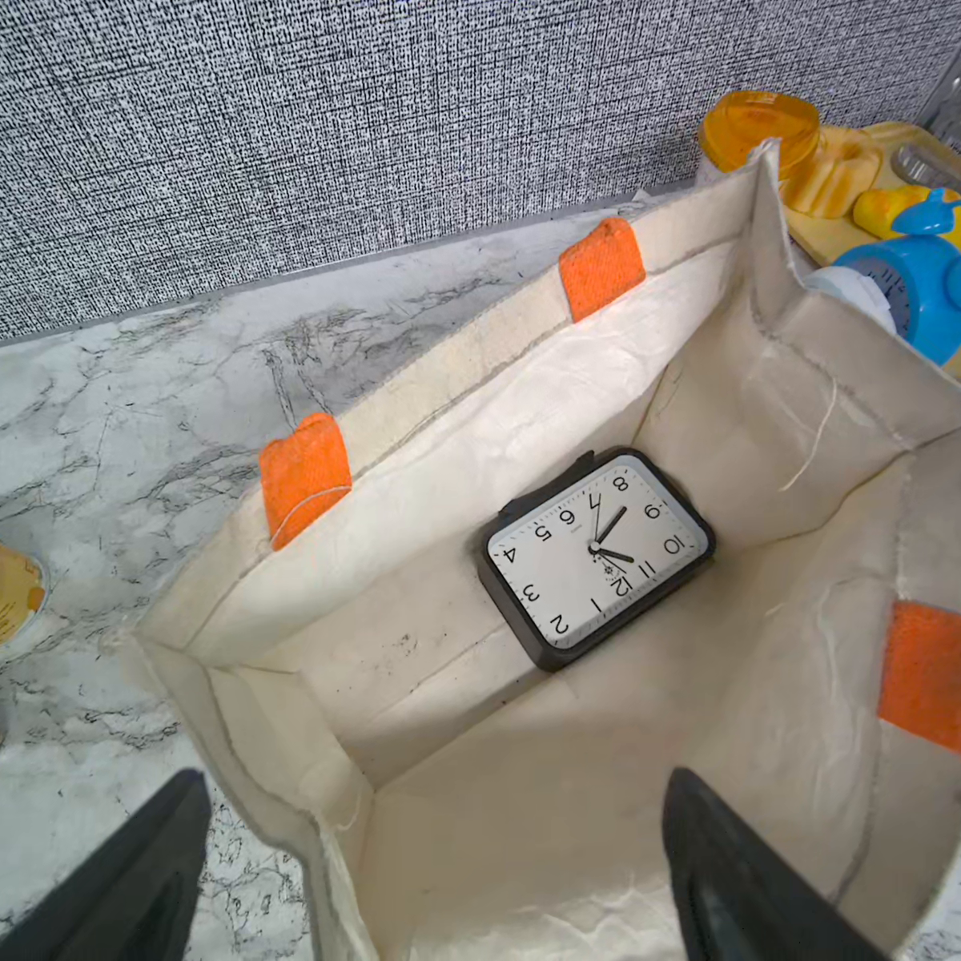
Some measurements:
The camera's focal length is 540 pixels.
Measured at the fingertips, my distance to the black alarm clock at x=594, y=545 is 31 centimeters.
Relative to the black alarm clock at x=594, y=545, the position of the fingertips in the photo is lower.
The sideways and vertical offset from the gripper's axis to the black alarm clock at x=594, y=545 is 12 centimeters right and 12 centimeters down.
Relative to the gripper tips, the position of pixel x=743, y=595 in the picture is higher.
